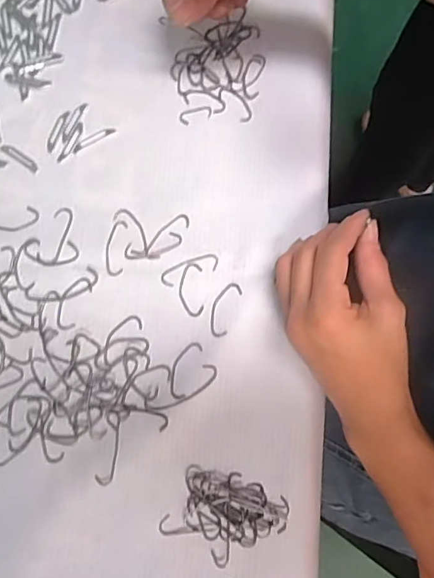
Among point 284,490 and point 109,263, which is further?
point 109,263

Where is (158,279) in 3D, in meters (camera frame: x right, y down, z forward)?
(-0.041, -0.006, 0.344)

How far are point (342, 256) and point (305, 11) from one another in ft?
0.717

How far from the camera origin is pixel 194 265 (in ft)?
1.136

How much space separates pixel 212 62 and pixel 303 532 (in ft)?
1.110

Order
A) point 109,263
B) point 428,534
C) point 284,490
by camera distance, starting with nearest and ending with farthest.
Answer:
point 428,534
point 284,490
point 109,263

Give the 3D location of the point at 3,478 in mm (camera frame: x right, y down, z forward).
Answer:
(-137, 122, 312)

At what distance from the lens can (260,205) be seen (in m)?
0.354

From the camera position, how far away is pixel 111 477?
1.014ft

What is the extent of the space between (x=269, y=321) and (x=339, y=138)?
84.3 cm

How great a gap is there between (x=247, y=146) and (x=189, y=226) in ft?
0.243

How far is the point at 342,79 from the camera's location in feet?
3.488

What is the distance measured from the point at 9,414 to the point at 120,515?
99mm

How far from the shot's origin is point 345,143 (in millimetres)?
1051

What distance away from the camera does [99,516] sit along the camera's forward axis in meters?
0.305

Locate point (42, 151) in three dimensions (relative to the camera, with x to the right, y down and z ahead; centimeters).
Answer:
(-12.8, -10.1, 36.5)

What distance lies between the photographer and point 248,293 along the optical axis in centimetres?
33.8

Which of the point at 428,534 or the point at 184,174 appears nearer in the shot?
the point at 428,534

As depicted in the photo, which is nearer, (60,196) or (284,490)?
(284,490)

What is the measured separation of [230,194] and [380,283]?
0.127 metres

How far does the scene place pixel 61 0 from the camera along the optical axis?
0.394m

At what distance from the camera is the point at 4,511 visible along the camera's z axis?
0.306m

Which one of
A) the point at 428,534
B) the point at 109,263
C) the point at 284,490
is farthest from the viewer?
the point at 109,263
